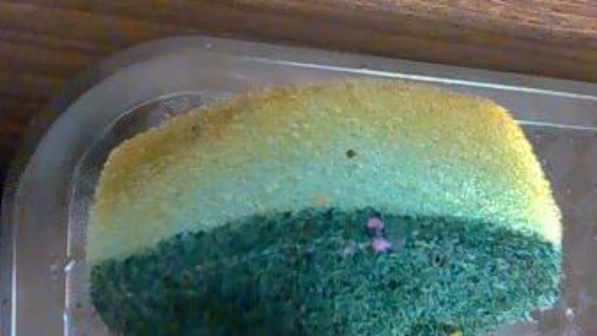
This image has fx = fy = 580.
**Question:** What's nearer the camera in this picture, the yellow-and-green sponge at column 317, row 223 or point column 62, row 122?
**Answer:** I'd say the yellow-and-green sponge at column 317, row 223.

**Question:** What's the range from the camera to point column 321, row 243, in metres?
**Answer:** 0.064 m or so.

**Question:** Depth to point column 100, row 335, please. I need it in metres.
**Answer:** I'd estimate 0.170 m.

